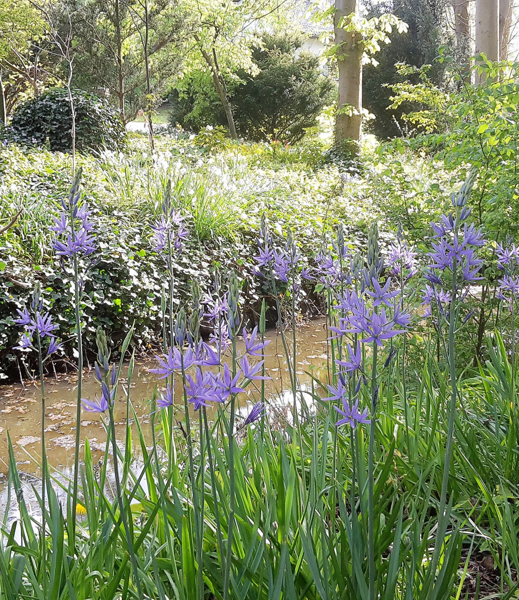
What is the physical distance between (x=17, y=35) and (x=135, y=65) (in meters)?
4.48

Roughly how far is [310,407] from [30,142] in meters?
9.30

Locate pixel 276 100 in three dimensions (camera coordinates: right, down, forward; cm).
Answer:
(65, -785, 2081)

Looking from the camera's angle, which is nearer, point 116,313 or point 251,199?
point 116,313

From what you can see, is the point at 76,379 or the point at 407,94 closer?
the point at 76,379

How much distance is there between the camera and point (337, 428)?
52.2 inches

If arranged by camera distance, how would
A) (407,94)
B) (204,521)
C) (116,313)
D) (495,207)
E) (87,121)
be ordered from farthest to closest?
(87,121)
(407,94)
(116,313)
(495,207)
(204,521)

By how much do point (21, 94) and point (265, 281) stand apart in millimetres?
14860

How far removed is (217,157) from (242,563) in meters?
10.7

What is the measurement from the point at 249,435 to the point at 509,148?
2683mm

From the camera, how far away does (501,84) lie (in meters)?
3.37

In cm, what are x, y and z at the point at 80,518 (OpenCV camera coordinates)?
(-89, 109, 263)

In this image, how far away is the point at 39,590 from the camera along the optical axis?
1.19 meters

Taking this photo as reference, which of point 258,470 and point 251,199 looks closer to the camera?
point 258,470

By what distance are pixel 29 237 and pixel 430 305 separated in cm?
406

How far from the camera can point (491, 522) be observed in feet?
5.74

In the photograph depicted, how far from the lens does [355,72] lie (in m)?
12.3

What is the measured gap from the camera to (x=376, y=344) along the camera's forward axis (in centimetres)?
104

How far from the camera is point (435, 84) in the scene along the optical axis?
20.3 m

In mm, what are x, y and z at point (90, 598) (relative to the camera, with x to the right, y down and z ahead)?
(-404, 713, 1268)

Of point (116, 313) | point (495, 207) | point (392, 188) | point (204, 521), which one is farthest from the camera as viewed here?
point (116, 313)

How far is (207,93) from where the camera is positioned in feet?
71.5

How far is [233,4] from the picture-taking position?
58.0 ft
